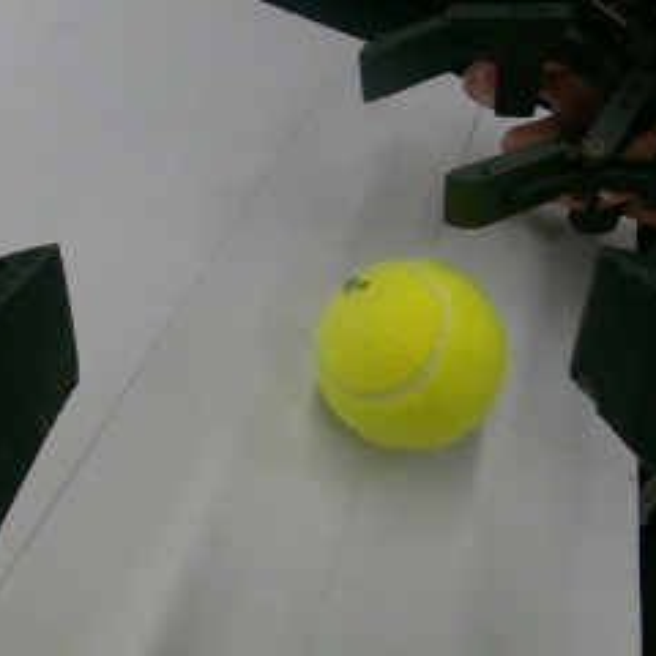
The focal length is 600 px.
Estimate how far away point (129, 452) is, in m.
0.21
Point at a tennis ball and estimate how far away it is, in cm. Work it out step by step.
Position in the image: (408, 334)
Opposite edges: (318, 353), (504, 353)
Size in the image = 504 - 318 = 186 px
Real size ≈ 6.1 cm
Depth = focal length × real size / size in the image = 600 × 6.1 / 186 = 19.7 cm
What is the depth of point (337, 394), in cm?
20.1
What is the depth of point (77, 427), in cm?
20.7
